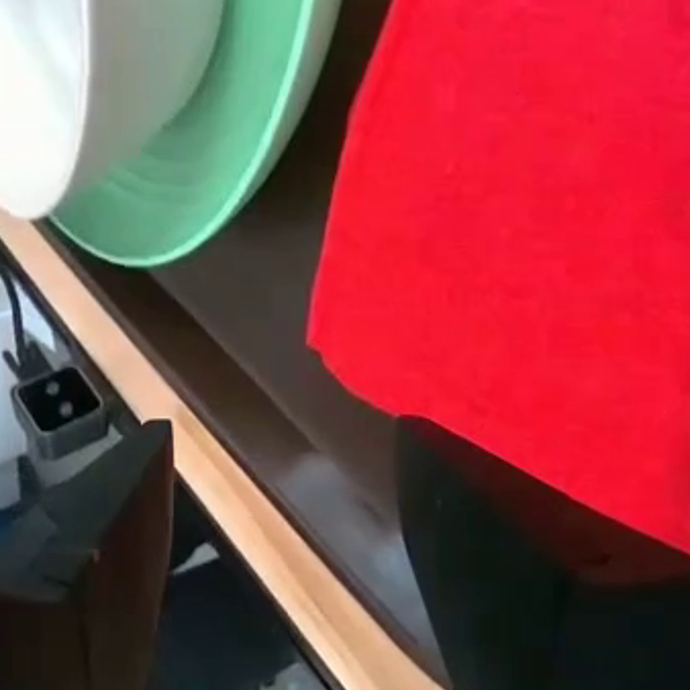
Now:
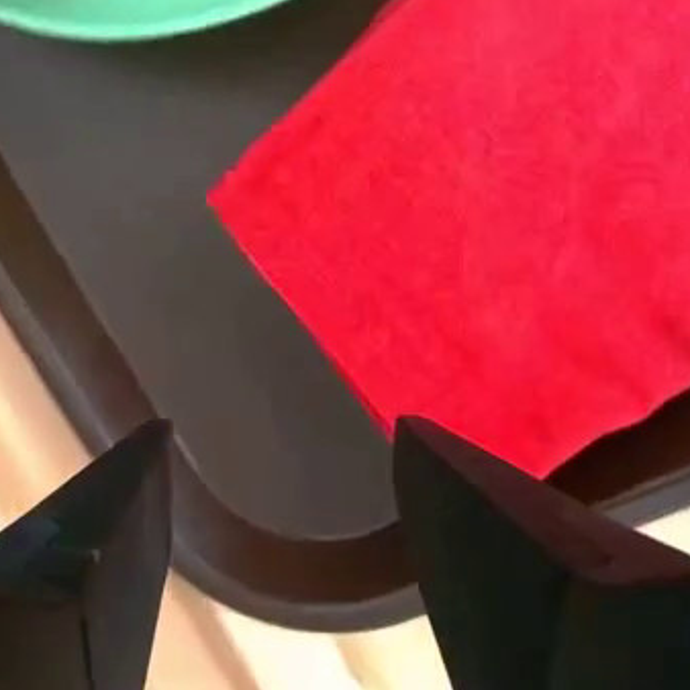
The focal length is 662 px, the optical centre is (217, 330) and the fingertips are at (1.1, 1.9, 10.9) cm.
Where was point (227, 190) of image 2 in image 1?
[316, 337]
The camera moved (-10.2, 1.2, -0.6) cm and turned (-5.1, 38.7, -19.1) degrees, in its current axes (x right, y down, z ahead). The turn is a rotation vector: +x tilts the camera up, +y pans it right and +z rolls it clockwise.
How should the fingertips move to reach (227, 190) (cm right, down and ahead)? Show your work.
Same point in image 1: (316, 337)
Lens distortion: small
Without the rotation = (316, 337) rotated by (5.1, -38.7, 19.1) degrees = (-157, 226)
Disparity in x = -157 - 227 = -384 px
Pixels from centre = -157 - 217 = -374 px
Depth = (focal length · move right - pixels from centre · move ahead) / disparity = (662 · (-10.2) - (-374) · (-0.6)) / (-384) = (-6752.4 - 224.4) / (-384) = -6976.8 / (-384) = 18.2 cm
Right of the camera = (x - centre x) · depth / focal length = (227 - 217) · 18.2 / 662 = 0.3 cm
Down from the camera = (y - centre y) · depth / focal length = (190 - 330) · 18.2 / 662 = -3.8 cm
Offset = (right, down, depth) - fingertips = (0.3, -3.8, 18.2) - (1.1, 1.9, 10.9) = (-0.8, -5.7, 7.3) cm
Between the fingers? no
